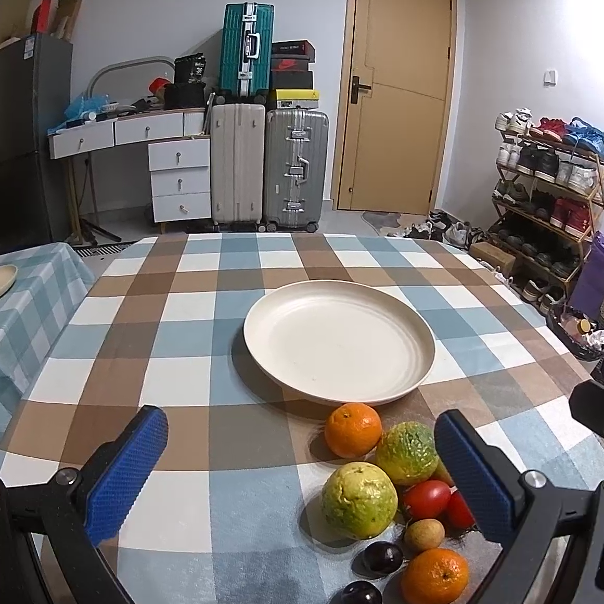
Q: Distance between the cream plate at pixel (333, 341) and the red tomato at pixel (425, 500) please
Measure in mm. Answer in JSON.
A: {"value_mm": 218}
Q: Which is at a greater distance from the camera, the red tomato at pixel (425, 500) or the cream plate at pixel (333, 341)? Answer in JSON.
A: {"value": "cream plate"}
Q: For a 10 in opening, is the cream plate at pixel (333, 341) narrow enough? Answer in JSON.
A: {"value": true}
